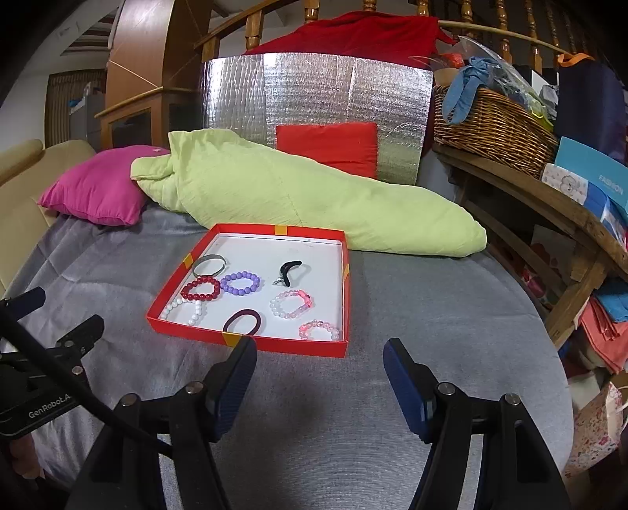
(1) camera to the spot at pixel x=484, y=126 distance pls
Solution: 46.5 centimetres
(2) What is the Euclidean distance between the spot at pixel x=484, y=126 and the spot at pixel x=472, y=187?
Solution: 49.7 centimetres
(3) Is the spot at pixel x=246, y=84 nearer the camera than the spot at pixel x=472, y=187, or is it the reverse?
Solution: The spot at pixel x=246, y=84
